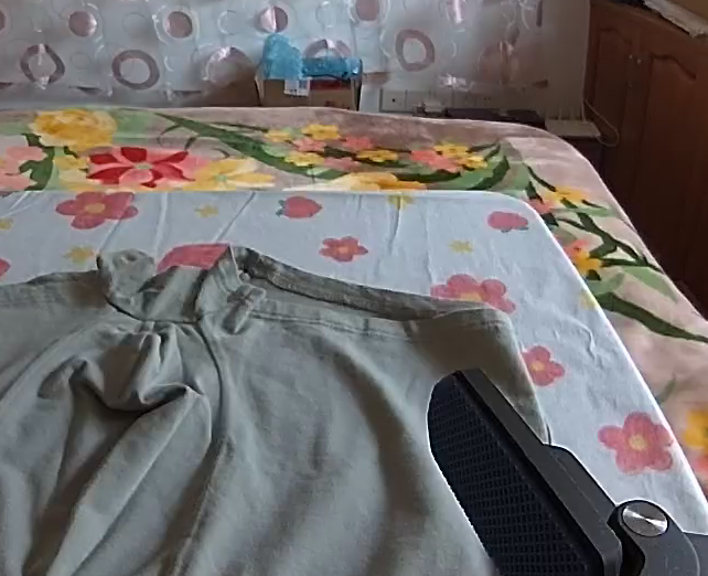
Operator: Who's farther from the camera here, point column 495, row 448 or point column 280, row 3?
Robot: Point column 280, row 3.
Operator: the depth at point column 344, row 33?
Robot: 193 centimetres.
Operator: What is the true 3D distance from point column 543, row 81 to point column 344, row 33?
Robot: 64 centimetres.
